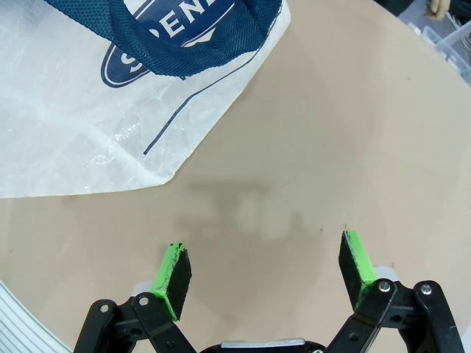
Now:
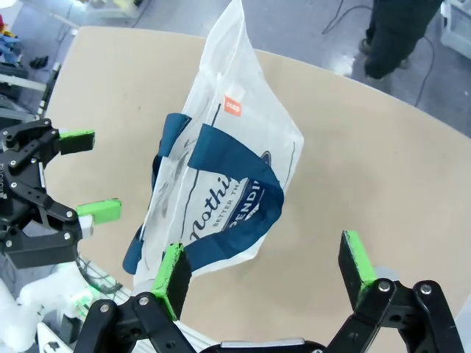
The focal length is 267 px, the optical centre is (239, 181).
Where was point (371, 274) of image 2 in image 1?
on the gripper
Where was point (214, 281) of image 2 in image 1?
[101, 208]
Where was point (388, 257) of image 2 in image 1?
[409, 217]
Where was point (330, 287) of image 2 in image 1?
[322, 254]
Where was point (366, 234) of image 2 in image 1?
[383, 172]
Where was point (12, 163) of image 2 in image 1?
out of view
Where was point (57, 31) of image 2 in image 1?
out of view
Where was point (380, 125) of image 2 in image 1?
[399, 46]
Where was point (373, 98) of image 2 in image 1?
[390, 19]
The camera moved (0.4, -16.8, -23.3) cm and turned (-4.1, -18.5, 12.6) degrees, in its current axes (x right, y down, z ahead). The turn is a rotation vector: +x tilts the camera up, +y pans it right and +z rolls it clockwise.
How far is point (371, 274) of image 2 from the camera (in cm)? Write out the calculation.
Match in image 1: it moves with the camera, so can't triangulate
Depth by eye: about 9.6 cm
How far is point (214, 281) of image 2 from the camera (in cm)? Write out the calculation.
Match in image 1: (101, 208)
Lens distortion: too large to triangulate
Depth by eye: about 49.9 cm
